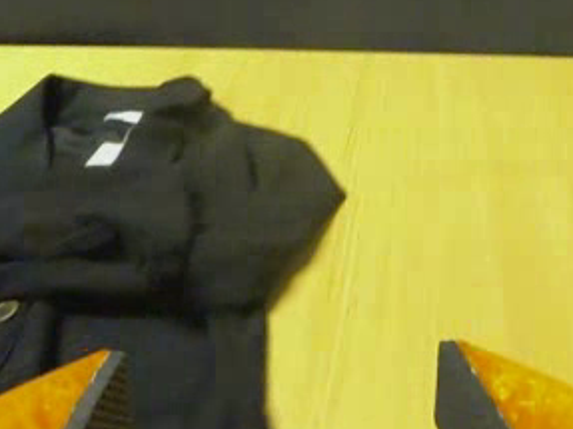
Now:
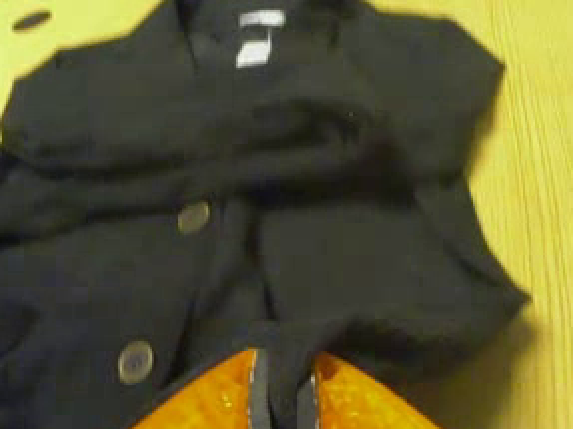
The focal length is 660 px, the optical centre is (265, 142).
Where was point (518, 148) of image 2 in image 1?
[330, 285]
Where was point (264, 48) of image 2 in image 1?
[116, 150]
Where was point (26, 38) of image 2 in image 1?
out of view
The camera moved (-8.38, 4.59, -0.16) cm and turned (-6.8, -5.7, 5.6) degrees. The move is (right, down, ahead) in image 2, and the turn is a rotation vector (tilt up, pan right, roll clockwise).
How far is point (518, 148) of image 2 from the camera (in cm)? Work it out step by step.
In image 1: (330, 285)
Lens distortion: too large to triangulate
Estimated depth ≈ 41.6 cm
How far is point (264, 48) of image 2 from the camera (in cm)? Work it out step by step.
In image 1: (116, 150)
Lens distortion: too large to triangulate
Estimated depth ≈ 57.0 cm
